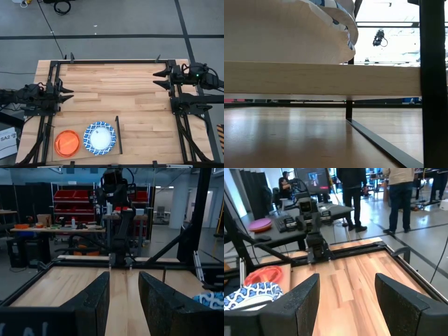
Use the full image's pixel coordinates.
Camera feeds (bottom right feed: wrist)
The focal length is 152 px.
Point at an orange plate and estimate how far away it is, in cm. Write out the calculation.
Position in the image: (266, 274)
Edges: (247, 276), (282, 273)
Size in the image = √((282 − 247)² + (276 − 273)²) = 35 px
True size ≈ 15.9 cm
Distance from the camera = focal length × true size / size in the image = 152 × 15.9 / 35 = 69.1 cm
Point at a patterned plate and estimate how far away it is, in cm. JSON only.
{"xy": [248, 296], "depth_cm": 50.8}
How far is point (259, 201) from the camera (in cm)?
500.3
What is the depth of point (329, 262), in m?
0.79
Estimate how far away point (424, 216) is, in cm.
362.1
